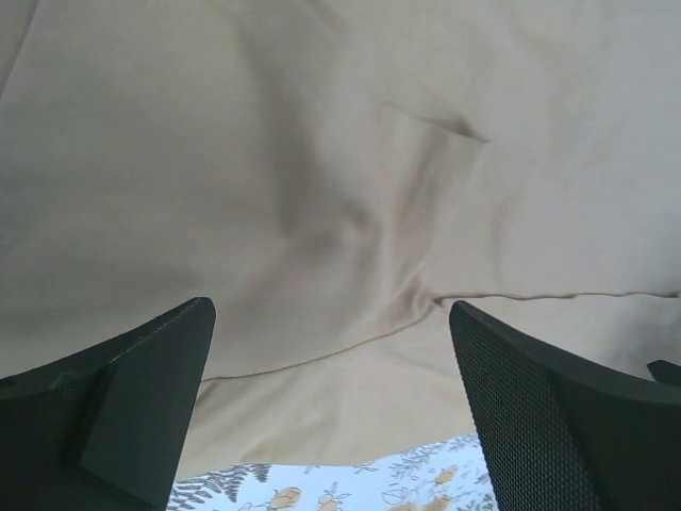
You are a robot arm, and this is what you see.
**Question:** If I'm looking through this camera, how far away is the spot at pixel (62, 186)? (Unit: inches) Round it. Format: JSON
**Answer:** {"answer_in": 5}

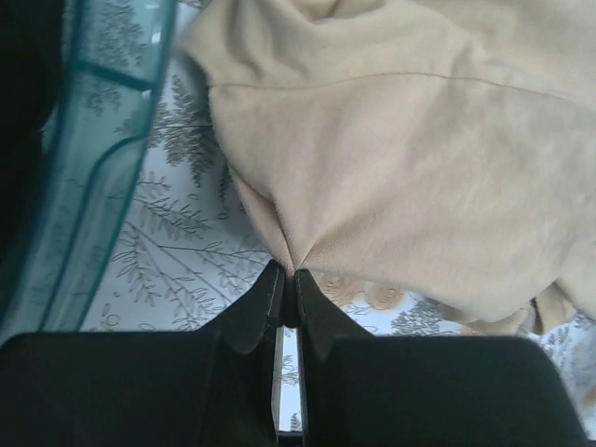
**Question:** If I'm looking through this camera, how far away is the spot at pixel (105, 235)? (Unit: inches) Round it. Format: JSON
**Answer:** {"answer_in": 6}

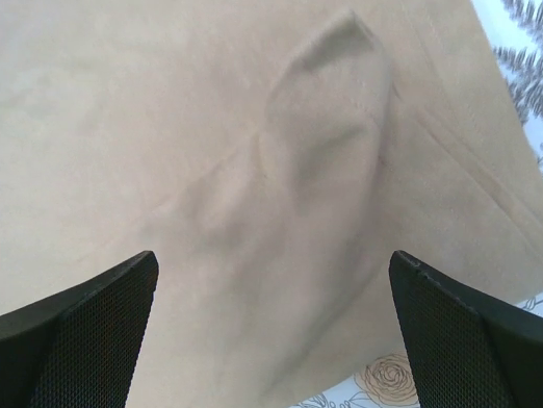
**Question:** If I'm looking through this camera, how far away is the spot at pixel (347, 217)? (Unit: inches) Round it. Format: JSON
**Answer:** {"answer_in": 7}

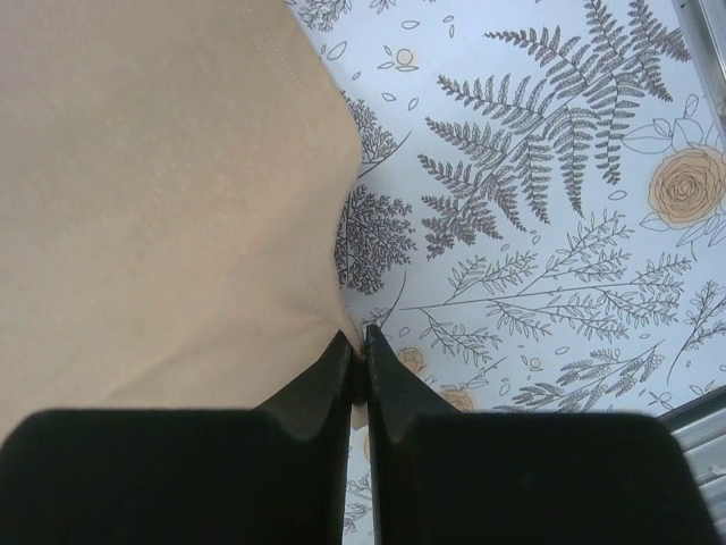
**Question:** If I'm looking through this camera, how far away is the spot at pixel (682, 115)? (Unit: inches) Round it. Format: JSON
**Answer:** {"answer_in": 9}

